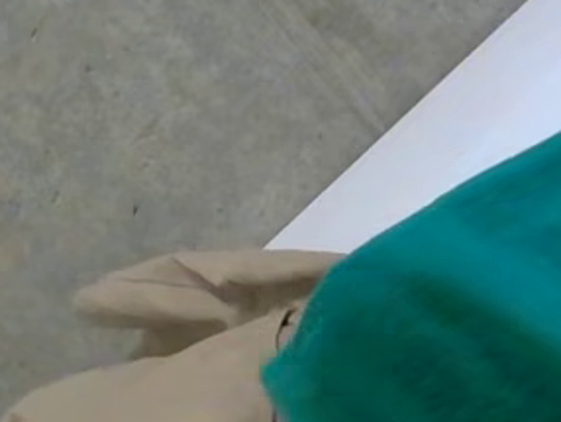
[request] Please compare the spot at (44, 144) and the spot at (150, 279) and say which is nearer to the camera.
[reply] The spot at (150, 279).
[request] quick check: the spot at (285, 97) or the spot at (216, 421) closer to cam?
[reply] The spot at (216, 421).
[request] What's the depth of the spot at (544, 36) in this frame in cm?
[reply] 58.8 cm.
